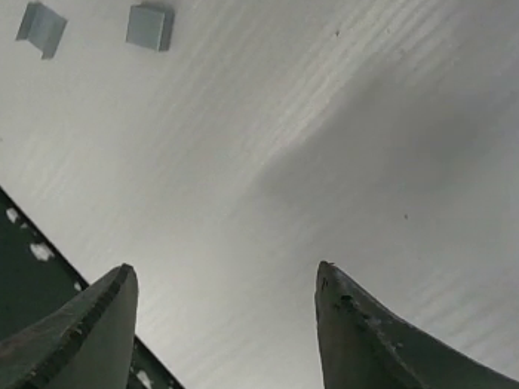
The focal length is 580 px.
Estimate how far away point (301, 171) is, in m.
0.180
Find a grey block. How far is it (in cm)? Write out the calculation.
Position in the image: (40, 27)
Endpoints: (34, 43), (51, 9)
Size in the image = sqrt((51 - 34)^2 + (43 - 9)^2) = 38 px
Physical size ≈ 1.4 cm
Distance = focal length * physical size / size in the image = 580 * 1.4 / 38 = 21.4 cm
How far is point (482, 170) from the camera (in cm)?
15.9
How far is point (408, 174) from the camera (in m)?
0.167
